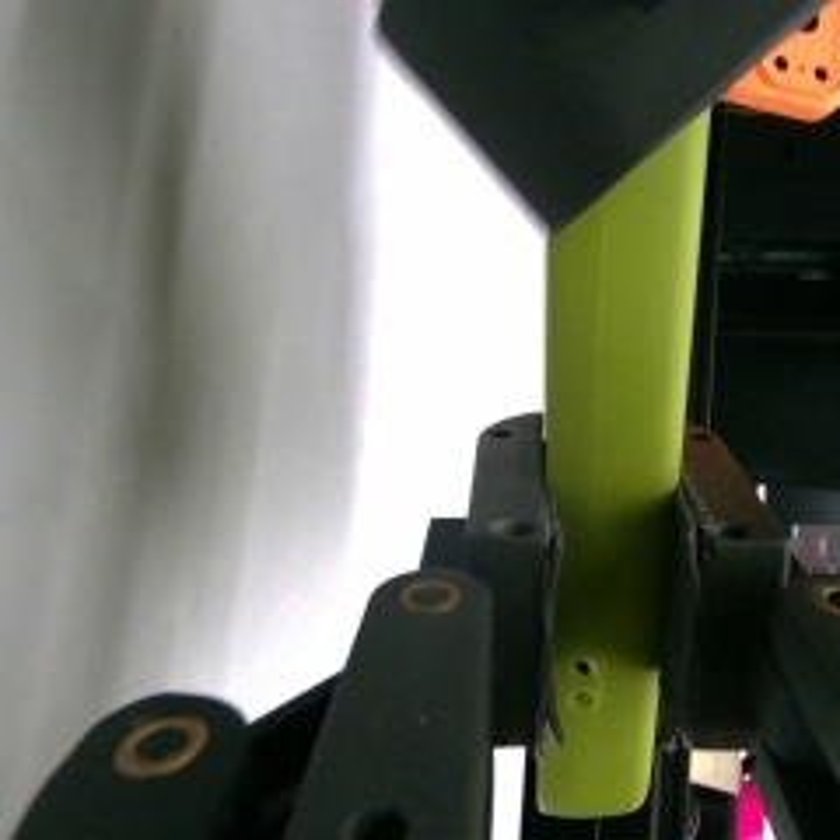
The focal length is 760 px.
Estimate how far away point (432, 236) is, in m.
0.25
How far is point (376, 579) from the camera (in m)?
0.21
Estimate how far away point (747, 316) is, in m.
1.47
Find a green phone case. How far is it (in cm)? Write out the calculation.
Position in the image: (624, 253)
Endpoints: (547, 459), (677, 470)
Size in pixels = √((677 - 547)² + (470 - 459)²) = 130 px
Real size ≈ 1.4 cm
Depth = focal length × real size / size in pixels = 760 × 1.4 / 130 = 8.2 cm
